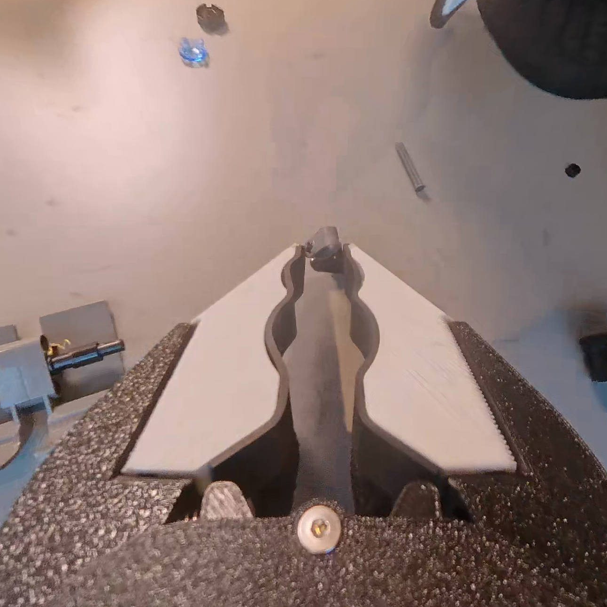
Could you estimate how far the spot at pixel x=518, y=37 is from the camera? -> About 0.236 meters.
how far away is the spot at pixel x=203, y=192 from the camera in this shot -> About 0.186 meters.
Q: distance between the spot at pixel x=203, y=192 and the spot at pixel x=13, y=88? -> About 0.105 meters.
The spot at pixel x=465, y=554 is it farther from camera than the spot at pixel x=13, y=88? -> No.
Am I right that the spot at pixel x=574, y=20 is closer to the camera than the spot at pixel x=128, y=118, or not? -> No.
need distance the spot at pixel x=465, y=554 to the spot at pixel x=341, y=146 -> About 0.197 meters.
